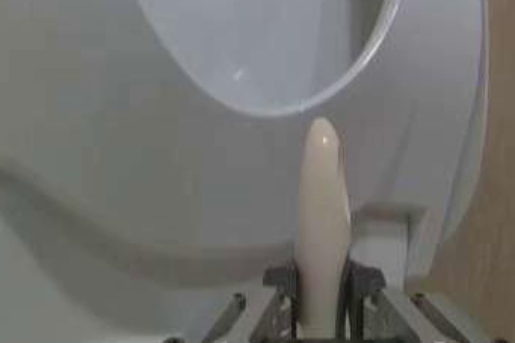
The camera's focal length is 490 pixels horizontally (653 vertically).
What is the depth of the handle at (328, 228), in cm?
19.2
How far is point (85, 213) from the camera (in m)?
0.242
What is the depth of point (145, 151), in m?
0.245
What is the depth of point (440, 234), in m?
0.389
